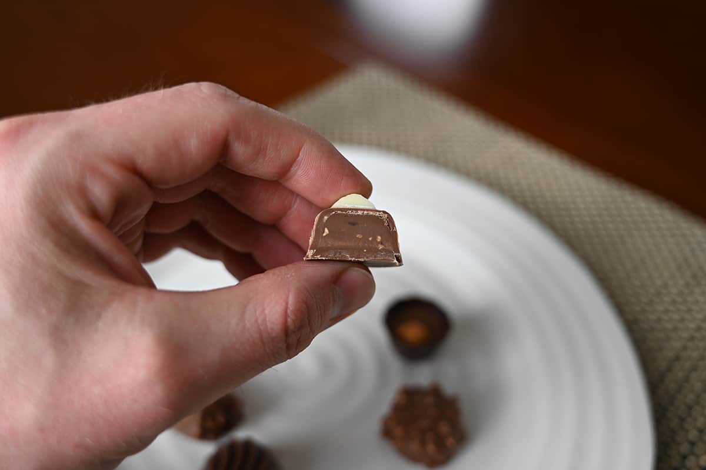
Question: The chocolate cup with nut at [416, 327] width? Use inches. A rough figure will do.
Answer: roughly 1 in

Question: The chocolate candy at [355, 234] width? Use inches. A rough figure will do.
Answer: roughly 1 in

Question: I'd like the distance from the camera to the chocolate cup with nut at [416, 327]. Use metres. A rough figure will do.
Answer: I'd estimate 0.36 m.

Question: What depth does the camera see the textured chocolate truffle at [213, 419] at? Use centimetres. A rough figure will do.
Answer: It's 34 cm away.

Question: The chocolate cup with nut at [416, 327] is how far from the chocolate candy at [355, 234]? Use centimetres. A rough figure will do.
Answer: It comes to 10 cm.

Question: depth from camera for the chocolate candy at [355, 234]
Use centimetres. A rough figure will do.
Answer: Maybe 28 cm.

